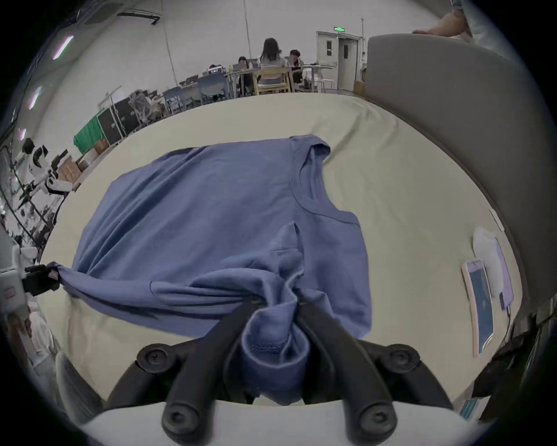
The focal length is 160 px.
(1) Quick one: depth of the spot at <179, 282>?
Solution: about 0.165 metres
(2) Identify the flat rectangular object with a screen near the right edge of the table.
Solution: It looks like a smartphone.
(3) which of the spot at <336, 273> and the point at <211, 196> does the camera see from farther away
Solution: the point at <211, 196>
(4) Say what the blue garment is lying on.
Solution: The blue garment is lying on a pale, cream-coloured tabletop.
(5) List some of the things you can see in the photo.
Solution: In view are a blue garment, a pale table, a phone, chairs, people in the background and a black gripper.
(6) Checking: how far is the spot at <396, 298> from my camera right now?
Solution: about 0.143 metres
